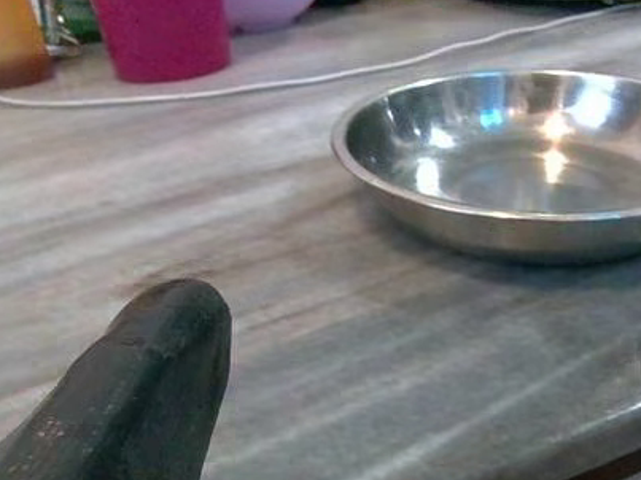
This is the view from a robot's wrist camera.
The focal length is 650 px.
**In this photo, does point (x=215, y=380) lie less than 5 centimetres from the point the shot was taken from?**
No

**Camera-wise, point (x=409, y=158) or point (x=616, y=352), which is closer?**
Point (x=616, y=352)

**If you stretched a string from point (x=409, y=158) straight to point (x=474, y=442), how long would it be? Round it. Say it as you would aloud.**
Sixteen centimetres

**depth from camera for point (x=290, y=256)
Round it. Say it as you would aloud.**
Twenty-three centimetres

